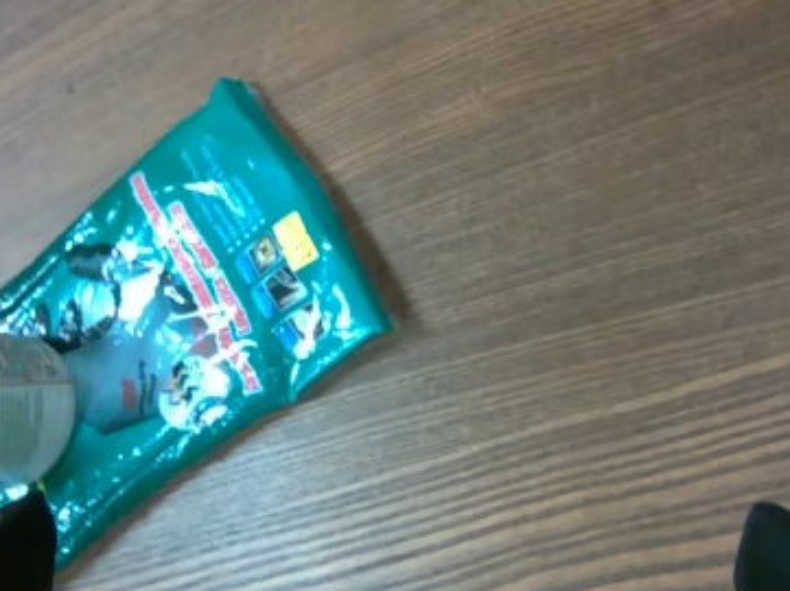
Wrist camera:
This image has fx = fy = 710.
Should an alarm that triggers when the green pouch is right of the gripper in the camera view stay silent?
Yes.
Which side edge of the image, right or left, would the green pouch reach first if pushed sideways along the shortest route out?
Left.
